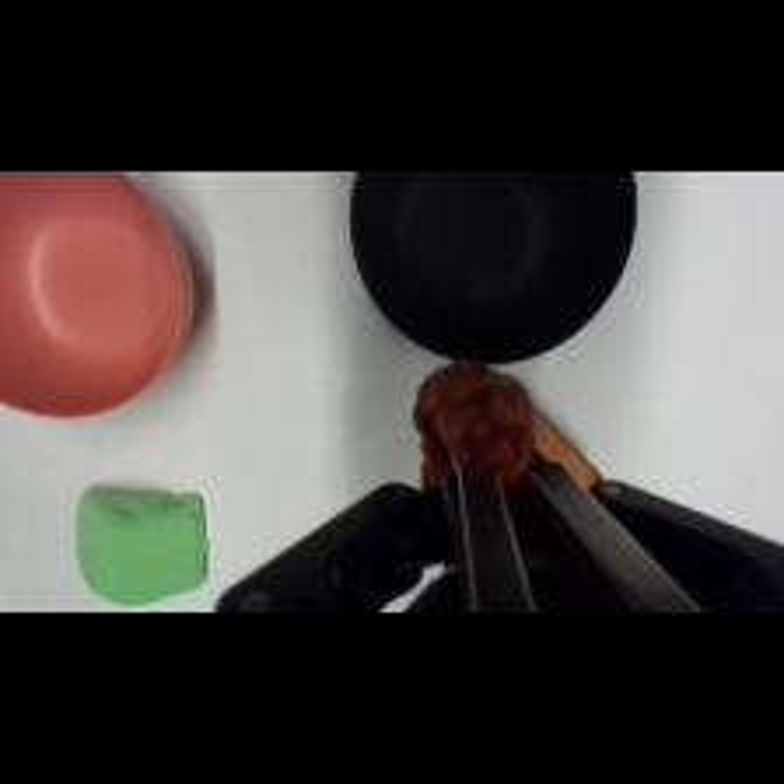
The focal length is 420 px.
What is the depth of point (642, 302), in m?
0.335
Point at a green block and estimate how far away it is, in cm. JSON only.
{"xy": [141, 544], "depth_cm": 33.2}
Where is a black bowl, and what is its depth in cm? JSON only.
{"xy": [495, 260], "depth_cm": 32.6}
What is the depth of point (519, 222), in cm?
32.1
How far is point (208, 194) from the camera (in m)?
0.315
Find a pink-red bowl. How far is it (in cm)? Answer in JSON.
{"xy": [78, 288], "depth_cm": 32.3}
